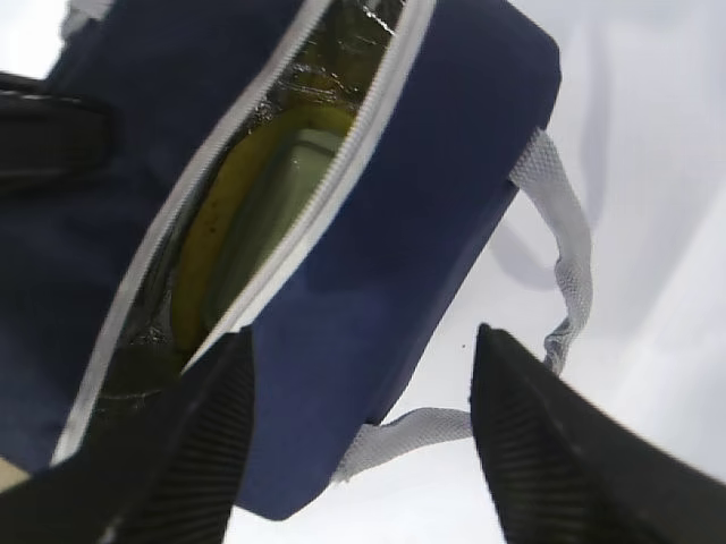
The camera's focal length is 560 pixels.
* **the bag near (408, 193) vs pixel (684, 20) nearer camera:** The bag near (408, 193).
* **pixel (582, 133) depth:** 0.345 metres.
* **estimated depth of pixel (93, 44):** 0.162 metres.
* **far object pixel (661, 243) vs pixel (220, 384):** Pixel (661, 243).
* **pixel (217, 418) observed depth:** 0.094 metres.
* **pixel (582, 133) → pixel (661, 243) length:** 0.081 metres.
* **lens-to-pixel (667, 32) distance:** 0.337 metres.
